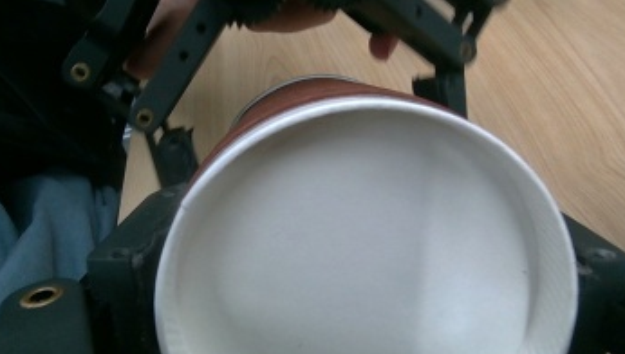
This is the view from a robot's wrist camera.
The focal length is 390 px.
Question: Using depth, how far is pixel (298, 315) from pixel (447, 67), in cm?
Answer: 10.9 cm

Question: Using depth, how far is pixel (448, 302) from pixel (347, 260), in cm?
Answer: 2.0 cm

Question: Using depth, how far is pixel (597, 71) from pixel (138, 270), in cm?
Answer: 31.2 cm

Question: Tell me which of pixel (138, 270) and pixel (447, 67) is more distant from the lens.
Answer: pixel (447, 67)

Question: Which is further off, pixel (597, 71) or pixel (448, 302)?
Answer: pixel (597, 71)

Question: Give me the range from the camera to pixel (347, 260). (Unit: cm)
Answer: 6.7 cm

Question: Give me the depth of pixel (298, 315). (Unit: cm)
Answer: 6.9 cm

Question: Please tell me the depth of pixel (486, 192) as seen from the camera. (Unit: cm)
Answer: 6.6 cm

